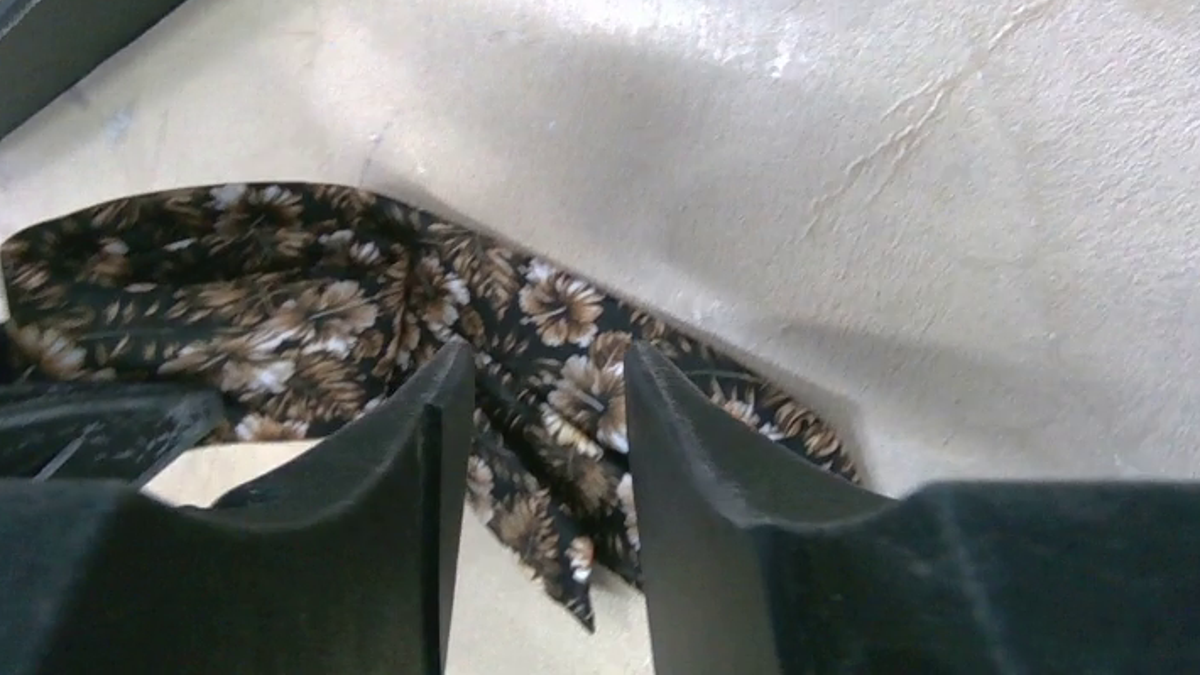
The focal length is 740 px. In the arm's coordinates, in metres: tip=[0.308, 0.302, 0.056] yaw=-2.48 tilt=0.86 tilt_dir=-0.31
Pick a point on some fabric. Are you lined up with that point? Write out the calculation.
Fabric: at (281, 293)
Spot straight below the gripper: (643, 311)
Error right in the picture ≈ -0.084 m
Error up in the picture ≈ 0.002 m
Picture right, in the arm's axes = (cos(yaw), sin(yaw)) = (cos(-2.48), sin(-2.48)) = (-0.789, -0.614)
Picture up, in the arm's axes = (-sin(yaw), cos(yaw)) = (0.614, -0.789)
Move = error right × picture right + error up × picture up = -0.084 × (-0.789, -0.614) + 0.002 × (0.614, -0.789) = (0.068, 0.050) m
Goal = tip + move = (0.308, 0.302) + (0.068, 0.050) = (0.376, 0.352) m
Length of the move = √(0.068² + 0.050²) = 0.084 m
Lined up (within 0.02 m)? 0.084 ≥ 0.02, so no
